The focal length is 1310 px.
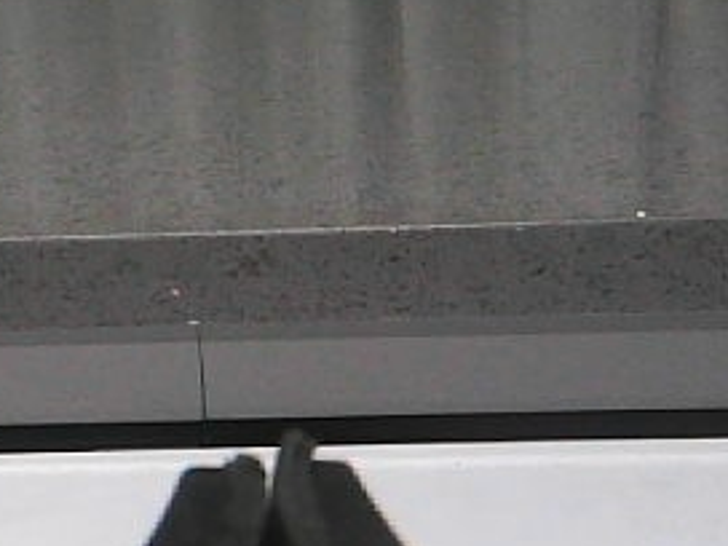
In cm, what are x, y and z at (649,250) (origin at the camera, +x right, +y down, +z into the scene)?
(10.9, -0.9, 51.6)

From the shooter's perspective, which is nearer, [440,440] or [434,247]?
[434,247]

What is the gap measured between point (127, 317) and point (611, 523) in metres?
0.202

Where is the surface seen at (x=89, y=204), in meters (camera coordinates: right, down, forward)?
(-0.116, -0.029, 0.549)

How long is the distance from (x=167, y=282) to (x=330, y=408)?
0.296 ft

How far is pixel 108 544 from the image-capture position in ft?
1.585

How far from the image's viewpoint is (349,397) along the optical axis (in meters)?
0.550

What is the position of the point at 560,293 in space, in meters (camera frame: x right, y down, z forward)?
(0.077, 0.008, 0.523)

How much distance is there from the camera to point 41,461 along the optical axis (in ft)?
1.771

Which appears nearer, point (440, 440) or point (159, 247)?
point (159, 247)

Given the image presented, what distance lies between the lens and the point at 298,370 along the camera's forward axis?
1.779ft

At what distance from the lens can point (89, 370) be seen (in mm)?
541

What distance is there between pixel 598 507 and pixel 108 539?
184 millimetres

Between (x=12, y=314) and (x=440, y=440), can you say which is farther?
(x=440, y=440)

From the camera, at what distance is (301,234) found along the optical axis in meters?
0.511

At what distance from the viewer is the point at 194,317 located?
0.524 m

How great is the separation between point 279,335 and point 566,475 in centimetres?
12.5

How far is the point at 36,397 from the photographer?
54.7cm

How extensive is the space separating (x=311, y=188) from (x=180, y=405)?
4.24 inches

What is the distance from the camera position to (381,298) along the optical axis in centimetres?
52.2

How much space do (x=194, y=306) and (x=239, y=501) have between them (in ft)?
1.361
